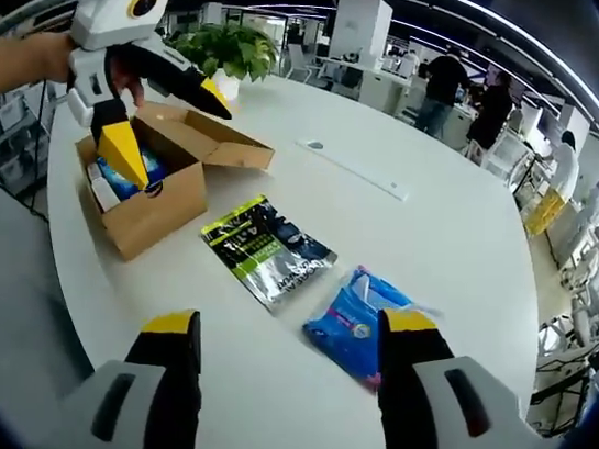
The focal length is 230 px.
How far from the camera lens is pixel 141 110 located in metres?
0.38

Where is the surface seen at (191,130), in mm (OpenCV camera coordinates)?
(-253, -222, 470)

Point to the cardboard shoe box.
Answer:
(151, 189)

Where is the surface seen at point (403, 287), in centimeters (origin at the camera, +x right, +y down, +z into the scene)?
(15.1, 9.2, 30.2)

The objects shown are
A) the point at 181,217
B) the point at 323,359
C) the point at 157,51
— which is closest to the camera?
the point at 157,51

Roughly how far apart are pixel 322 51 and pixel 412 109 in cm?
341.8

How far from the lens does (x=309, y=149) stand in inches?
20.78

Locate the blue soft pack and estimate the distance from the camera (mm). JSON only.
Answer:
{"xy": [359, 321], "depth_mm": 205}

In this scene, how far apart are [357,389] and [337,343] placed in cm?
6.6

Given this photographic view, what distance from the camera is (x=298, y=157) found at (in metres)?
0.50

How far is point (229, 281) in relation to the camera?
0.884 feet

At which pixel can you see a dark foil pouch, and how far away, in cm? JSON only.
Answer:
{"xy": [266, 249], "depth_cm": 30.7}

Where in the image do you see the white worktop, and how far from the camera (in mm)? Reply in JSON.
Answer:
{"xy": [398, 128], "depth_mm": 796}

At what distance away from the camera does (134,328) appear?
19.5 cm

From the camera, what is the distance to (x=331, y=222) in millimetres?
371

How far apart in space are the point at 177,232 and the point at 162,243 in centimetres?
2.9

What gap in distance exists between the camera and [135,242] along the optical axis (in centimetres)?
24.6

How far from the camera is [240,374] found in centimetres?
19.5

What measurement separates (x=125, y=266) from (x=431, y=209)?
1.870 ft

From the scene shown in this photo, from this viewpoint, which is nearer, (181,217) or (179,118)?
(181,217)

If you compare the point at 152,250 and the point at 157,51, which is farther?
the point at 152,250
